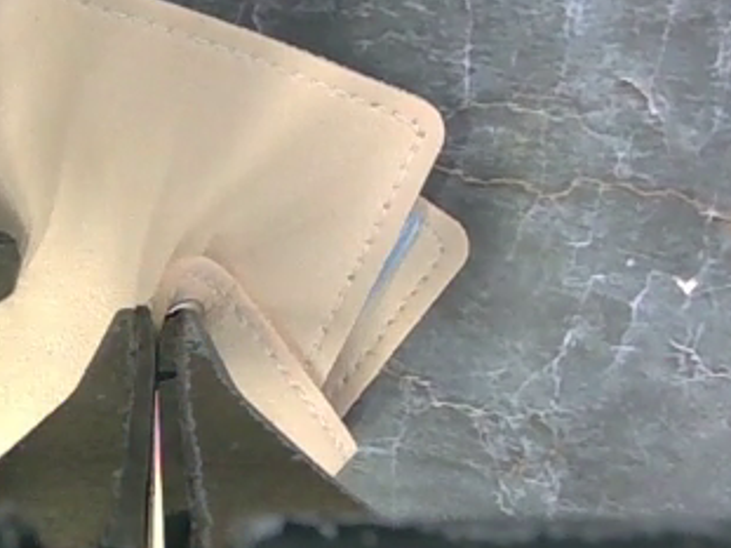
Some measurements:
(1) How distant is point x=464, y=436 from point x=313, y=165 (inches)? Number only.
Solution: 2.0
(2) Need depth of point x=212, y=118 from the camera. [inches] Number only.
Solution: 5.8
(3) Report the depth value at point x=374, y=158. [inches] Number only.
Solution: 6.0
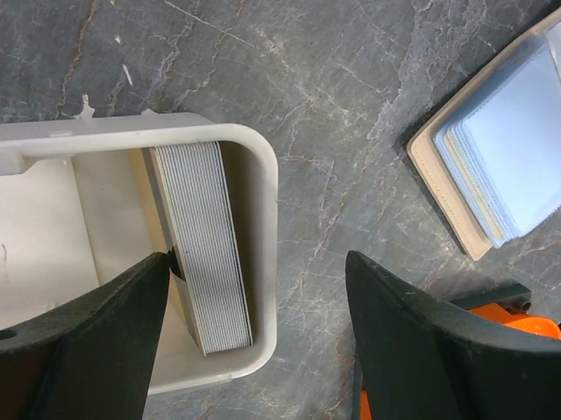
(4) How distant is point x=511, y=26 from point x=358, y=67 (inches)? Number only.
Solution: 3.3
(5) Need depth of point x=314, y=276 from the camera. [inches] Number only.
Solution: 8.5
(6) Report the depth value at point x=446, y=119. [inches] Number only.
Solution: 7.5
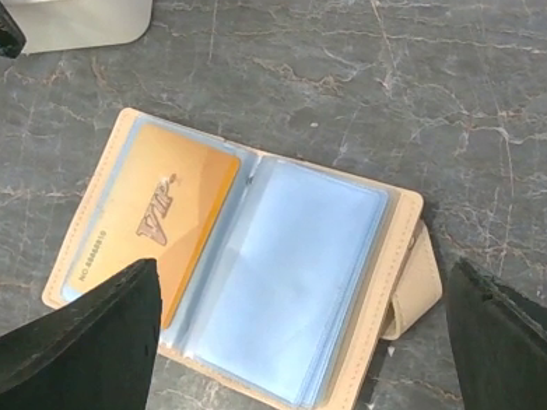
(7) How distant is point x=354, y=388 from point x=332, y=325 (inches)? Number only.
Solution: 1.0
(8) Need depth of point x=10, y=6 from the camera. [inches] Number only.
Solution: 11.1
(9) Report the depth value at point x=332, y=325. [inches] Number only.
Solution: 9.6
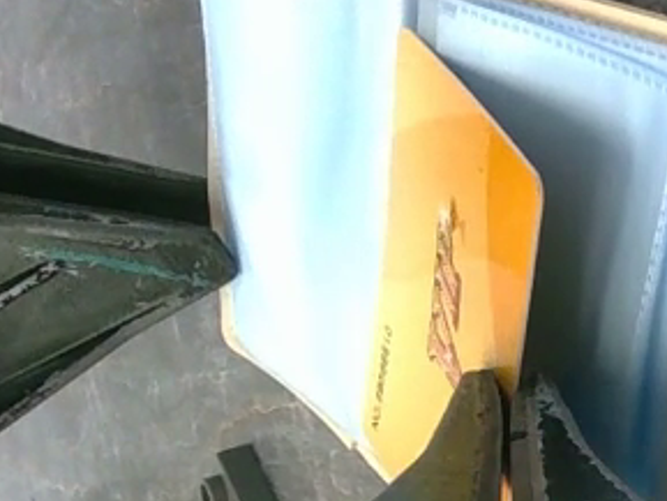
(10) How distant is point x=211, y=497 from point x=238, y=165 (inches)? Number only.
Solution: 3.7
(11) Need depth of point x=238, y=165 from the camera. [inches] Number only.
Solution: 8.7
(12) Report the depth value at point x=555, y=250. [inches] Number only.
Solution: 5.4
